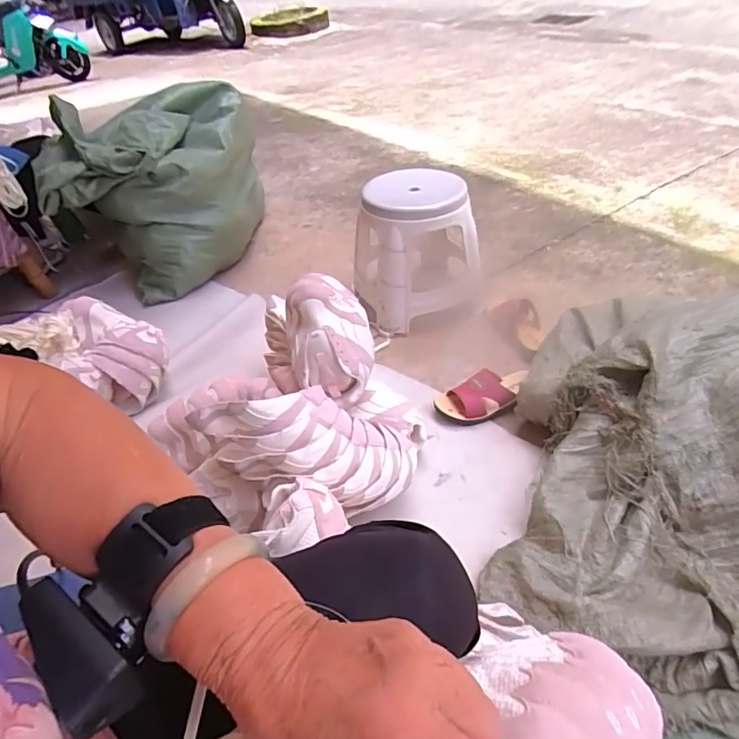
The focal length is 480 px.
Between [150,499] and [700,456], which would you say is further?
[700,456]

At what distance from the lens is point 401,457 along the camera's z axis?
0.760m

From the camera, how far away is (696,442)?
72.1cm

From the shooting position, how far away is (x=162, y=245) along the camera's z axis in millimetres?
1289

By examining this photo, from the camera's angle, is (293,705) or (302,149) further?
(302,149)

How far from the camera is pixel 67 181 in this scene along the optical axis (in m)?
1.104

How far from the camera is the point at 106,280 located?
4.943 feet

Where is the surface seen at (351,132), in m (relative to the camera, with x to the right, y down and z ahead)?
(-0.092, -1.184, 2.407)

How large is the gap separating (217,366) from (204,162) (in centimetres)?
53.9

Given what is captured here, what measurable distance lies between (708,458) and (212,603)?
76.1 cm

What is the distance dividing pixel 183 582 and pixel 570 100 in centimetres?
290.5

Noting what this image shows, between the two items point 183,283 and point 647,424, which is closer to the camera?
point 647,424

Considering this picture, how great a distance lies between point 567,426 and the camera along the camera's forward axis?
815 millimetres

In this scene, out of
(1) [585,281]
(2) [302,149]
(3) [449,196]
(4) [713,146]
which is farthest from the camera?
(2) [302,149]

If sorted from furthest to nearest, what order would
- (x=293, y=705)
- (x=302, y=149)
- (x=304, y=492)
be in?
(x=302, y=149), (x=304, y=492), (x=293, y=705)

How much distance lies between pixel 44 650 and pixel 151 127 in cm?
137.5

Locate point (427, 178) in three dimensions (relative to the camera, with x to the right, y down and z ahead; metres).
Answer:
(0.134, -0.443, 1.118)

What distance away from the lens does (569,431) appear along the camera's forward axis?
2.644 feet

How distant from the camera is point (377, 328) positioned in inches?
46.96

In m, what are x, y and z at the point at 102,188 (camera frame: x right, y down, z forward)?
(-0.626, -0.424, 1.127)

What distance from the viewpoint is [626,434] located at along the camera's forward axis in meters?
0.747

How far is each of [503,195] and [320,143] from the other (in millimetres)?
993

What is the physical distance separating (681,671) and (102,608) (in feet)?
2.259
